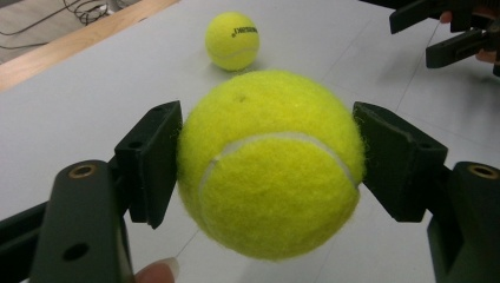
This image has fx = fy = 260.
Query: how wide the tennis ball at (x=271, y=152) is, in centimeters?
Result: about 6.5 cm
